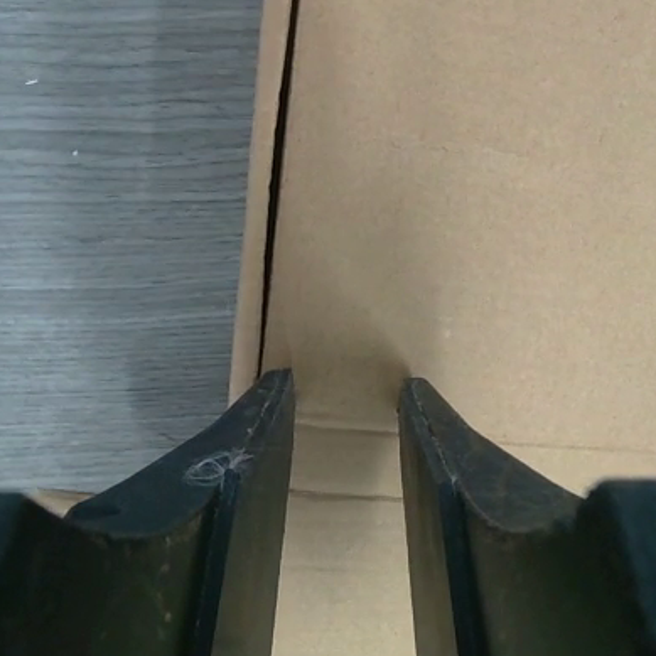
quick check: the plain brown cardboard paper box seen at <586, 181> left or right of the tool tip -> right
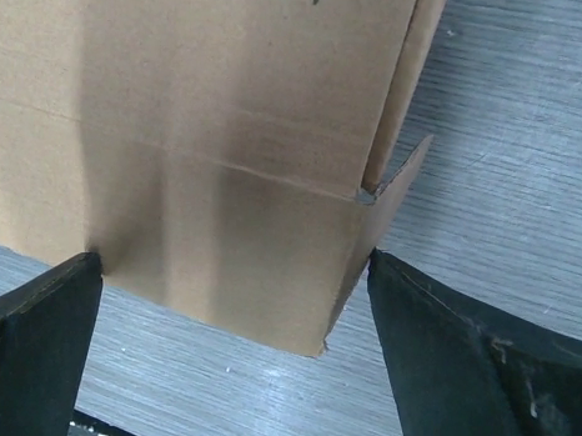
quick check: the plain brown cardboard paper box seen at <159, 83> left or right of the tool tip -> left
